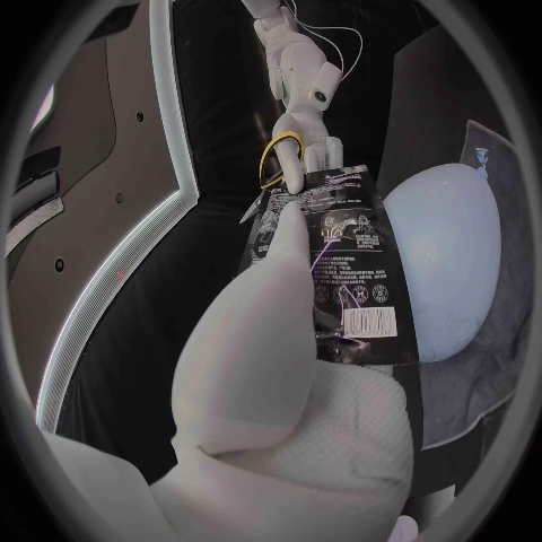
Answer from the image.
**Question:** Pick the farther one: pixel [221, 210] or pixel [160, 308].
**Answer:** Pixel [221, 210]

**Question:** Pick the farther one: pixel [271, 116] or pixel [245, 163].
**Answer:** Pixel [245, 163]

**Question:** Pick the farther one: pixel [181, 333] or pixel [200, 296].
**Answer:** Pixel [200, 296]

